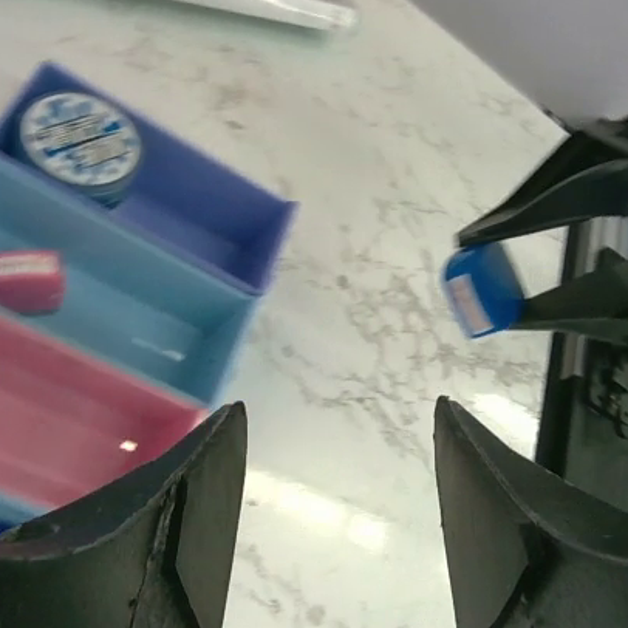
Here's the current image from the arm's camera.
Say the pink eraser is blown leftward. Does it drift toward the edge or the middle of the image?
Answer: The edge.
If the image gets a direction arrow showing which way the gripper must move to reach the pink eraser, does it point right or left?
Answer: Left.
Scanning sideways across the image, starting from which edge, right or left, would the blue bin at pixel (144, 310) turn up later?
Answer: Right.
